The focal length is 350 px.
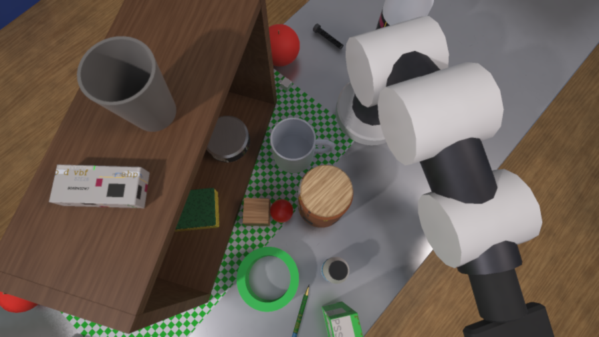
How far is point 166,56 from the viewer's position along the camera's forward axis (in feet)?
1.34

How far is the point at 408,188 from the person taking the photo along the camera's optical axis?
0.69 meters

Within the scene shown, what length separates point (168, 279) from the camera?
2.039 ft

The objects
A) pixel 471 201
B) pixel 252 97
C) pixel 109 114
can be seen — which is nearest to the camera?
pixel 109 114

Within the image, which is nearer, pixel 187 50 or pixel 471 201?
pixel 187 50

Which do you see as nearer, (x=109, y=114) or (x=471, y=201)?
(x=109, y=114)

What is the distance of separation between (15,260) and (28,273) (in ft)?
0.06

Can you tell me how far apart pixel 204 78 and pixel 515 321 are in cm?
50.7

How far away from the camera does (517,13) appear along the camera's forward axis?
2.613ft

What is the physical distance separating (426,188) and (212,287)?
1.442 ft

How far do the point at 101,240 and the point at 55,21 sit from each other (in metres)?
1.80

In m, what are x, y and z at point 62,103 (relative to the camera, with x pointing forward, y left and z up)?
(1.556, 1.041, 0.283)

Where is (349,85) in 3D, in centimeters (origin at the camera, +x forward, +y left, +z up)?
(70.6, -10.1, 16.6)

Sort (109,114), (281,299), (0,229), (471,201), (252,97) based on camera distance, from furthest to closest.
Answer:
(0,229) > (252,97) > (281,299) > (471,201) > (109,114)

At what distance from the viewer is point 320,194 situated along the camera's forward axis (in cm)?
54.2

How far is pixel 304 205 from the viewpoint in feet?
1.81

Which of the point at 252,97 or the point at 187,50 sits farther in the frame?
the point at 252,97

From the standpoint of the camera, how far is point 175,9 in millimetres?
427

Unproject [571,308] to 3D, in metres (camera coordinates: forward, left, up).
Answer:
(1.346, -1.033, -0.532)

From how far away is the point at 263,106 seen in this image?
28.03 inches

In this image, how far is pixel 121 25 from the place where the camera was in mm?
420

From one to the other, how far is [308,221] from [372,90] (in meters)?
0.26

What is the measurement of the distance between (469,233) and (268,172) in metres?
0.38
